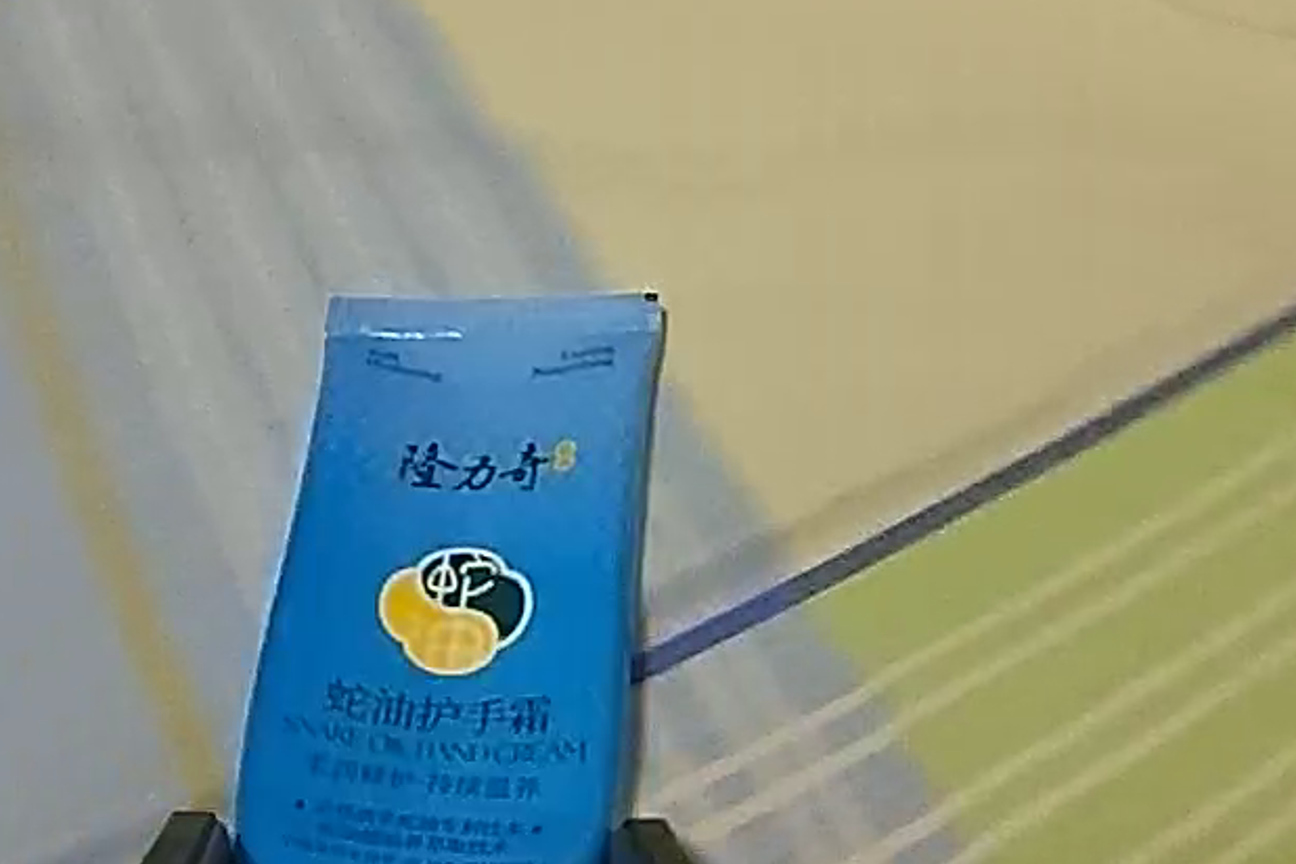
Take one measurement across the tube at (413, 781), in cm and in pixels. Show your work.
True size ≈ 3.9 cm
Opposite edges: (240, 767), (618, 799)
Size in pixels = √((618 − 240)² + (799 − 767)²) = 379 px
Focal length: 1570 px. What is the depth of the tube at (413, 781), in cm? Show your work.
Depth = focal length × true size / size in pixels = 1570 × 3.9 / 379 = 16.2 cm
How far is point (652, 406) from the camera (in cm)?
19.6
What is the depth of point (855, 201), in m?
0.218
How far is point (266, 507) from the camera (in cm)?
20.1
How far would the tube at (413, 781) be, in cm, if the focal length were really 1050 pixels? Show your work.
Depth = focal length × true size / size in pixels = 1050 × 3.9 / 379 = 10.8 cm
